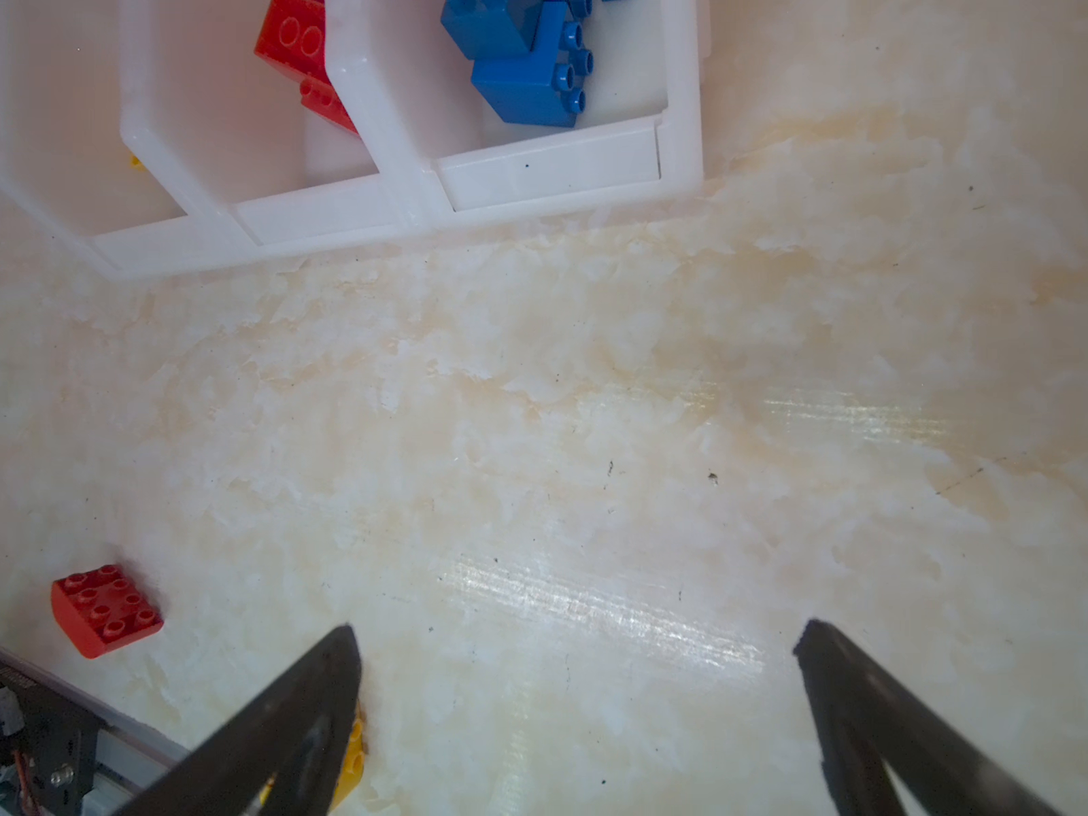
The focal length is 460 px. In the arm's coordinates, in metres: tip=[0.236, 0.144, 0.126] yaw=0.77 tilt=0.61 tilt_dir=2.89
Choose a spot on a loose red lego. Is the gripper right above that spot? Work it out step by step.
Loose red lego: pixel (107, 610)
Spot straight below the gripper: (662, 523)
Error right in the picture ~ -0.357 m
Error up in the picture ~ -0.073 m
Picture right, in the arm's axes = (cos(yaw), sin(yaw)) = (cos(0.77), sin(0.77)) = (0.718, 0.696)
Picture up, in the arm's axes = (-sin(yaw), cos(yaw)) = (-0.696, 0.718)
Move = error right * picture right + error up * picture up = -0.357 * (0.718, 0.696) + (-0.073) * (-0.696, 0.718) = (-0.206, -0.301) m
New position = tip + move = (0.236, 0.144) + (-0.206, -0.301) = (0.030, -0.157) m
Distance to move = sqrt((-0.206)**2 + (-0.301)**2) = 0.365 m
Lined up (within 0.02 m)? 0.365 >= 0.02, so no
